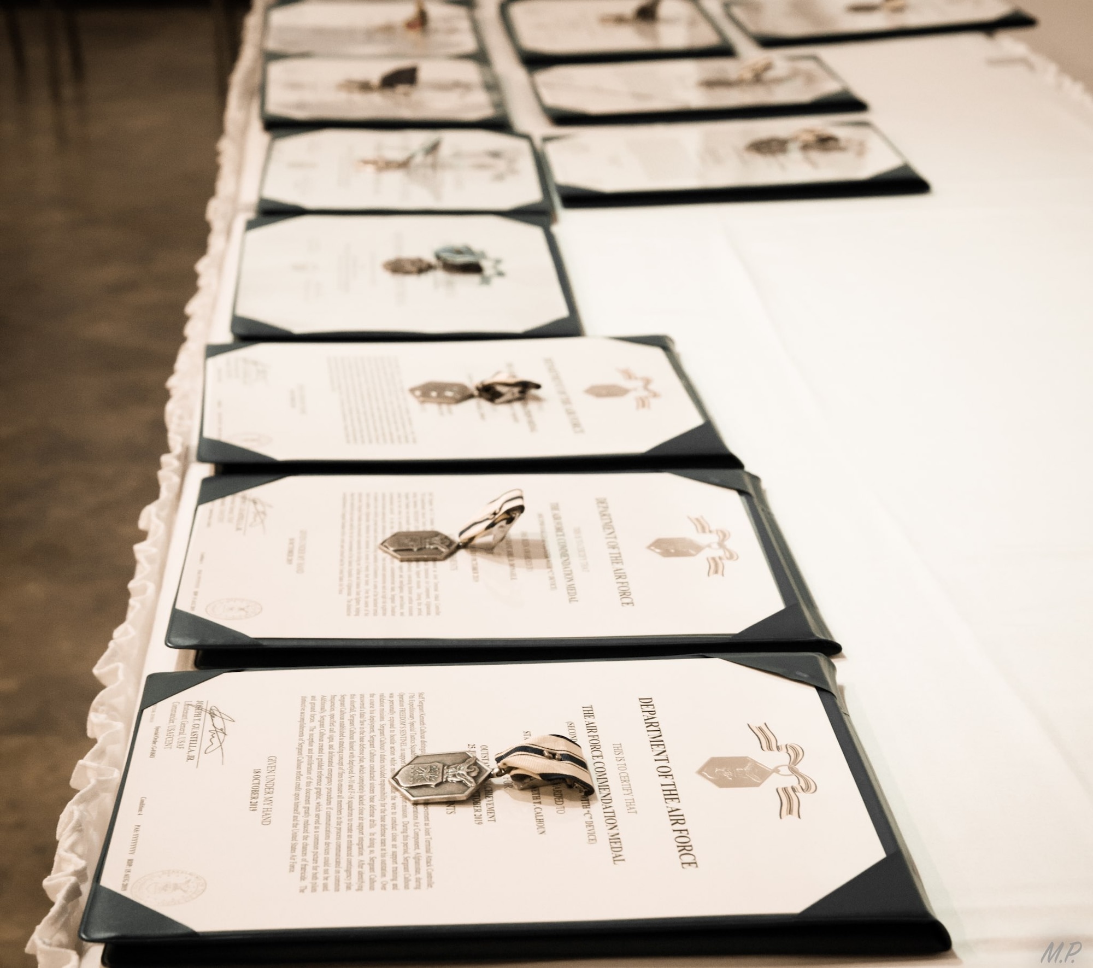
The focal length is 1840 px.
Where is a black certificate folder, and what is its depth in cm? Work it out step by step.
Pixel: (484, 594)
Opposite edges: (183, 573), (795, 567)
Size in the image = √((795 − 183)² + (573 − 567)²) = 612 px
Actual size ≈ 27.8 cm
Depth = focal length × actual size / size in the image = 1840 × 27.8 / 612 = 83.6 cm
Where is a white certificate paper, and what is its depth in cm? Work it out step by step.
Pixel: (496, 856)
Opposite edges: (119, 807), (857, 790)
Size in the image = √((857 − 119)² + (807 − 790)²) = 738 px
Actual size ≈ 28.5 cm
Depth = focal length × actual size / size in the image = 1840 × 28.5 / 738 = 71.1 cm
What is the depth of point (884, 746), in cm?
77.5
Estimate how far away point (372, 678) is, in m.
0.766
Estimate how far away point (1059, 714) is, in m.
0.806
